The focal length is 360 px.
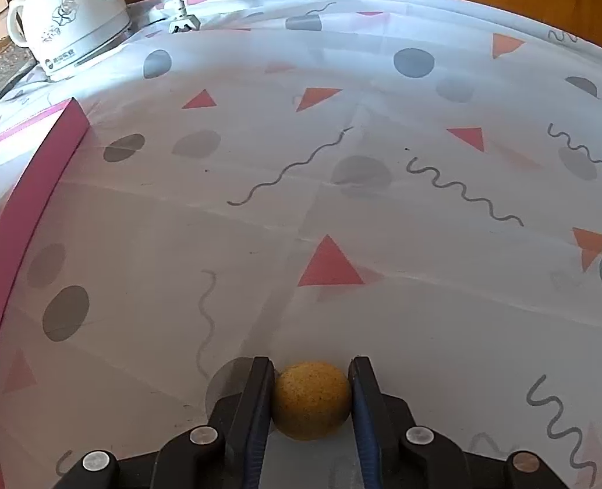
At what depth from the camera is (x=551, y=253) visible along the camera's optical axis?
141 millimetres

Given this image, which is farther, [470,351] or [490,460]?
[470,351]

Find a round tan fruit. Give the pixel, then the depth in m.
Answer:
(312, 407), 0.099 m

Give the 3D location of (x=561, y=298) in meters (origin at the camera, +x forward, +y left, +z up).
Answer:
(0.127, -0.116, -0.022)

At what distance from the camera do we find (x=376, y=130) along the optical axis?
0.662 feet

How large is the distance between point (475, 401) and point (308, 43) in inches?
10.55

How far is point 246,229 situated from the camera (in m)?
0.166

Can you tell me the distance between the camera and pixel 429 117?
0.675ft

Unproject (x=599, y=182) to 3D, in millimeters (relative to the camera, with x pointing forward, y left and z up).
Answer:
(165, -187, 44)

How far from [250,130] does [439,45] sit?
0.160 m

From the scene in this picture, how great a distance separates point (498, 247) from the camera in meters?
0.146

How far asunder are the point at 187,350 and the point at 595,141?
0.283 m

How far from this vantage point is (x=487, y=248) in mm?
147

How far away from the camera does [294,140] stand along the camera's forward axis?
0.202 metres

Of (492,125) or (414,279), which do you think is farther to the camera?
(492,125)

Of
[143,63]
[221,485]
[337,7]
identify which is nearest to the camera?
[221,485]

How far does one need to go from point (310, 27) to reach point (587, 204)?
0.239 m

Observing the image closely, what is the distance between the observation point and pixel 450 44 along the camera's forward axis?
226 mm

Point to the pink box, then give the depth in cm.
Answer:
(10, 262), 15.9 cm
